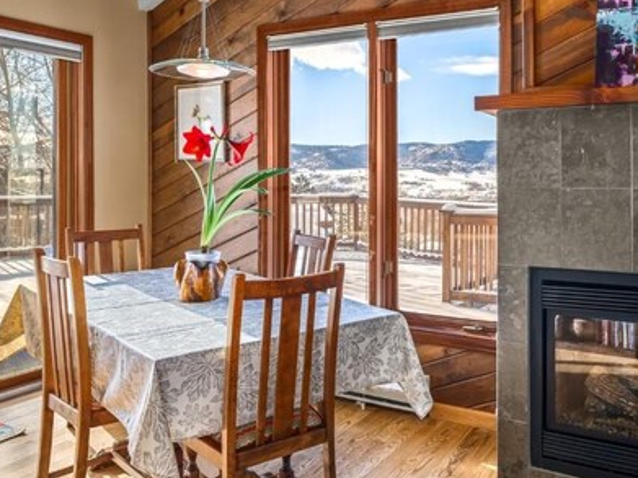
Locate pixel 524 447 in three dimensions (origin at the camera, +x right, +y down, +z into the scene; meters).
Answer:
(0.88, 0.89, 2.66)

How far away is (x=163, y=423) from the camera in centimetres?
188

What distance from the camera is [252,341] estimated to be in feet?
6.68

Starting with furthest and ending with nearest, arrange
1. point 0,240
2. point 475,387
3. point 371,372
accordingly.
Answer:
1. point 0,240
2. point 475,387
3. point 371,372

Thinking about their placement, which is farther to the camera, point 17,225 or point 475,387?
point 17,225

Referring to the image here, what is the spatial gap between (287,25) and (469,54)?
3.86ft

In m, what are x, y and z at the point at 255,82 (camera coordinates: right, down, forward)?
(-0.39, -0.98, 3.92)

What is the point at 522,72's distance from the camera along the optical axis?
2.79m

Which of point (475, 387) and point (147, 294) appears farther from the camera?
point (475, 387)

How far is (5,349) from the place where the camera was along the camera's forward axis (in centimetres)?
389

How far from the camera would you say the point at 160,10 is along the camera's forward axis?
4388 millimetres

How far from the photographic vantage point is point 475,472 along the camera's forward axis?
110 inches

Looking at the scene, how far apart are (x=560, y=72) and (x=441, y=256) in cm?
120

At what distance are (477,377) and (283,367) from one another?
1.61m

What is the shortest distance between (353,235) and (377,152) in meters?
0.52

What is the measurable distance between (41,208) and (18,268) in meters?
0.38

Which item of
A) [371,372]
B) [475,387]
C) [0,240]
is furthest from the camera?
[0,240]

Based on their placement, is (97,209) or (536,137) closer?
(536,137)

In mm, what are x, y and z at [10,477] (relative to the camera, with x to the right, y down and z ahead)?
(-1313, 1017, 2897)

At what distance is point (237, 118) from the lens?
4045 mm

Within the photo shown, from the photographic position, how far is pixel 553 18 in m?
2.64

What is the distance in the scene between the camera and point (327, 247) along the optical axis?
2.79 meters

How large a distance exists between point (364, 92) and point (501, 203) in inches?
49.5
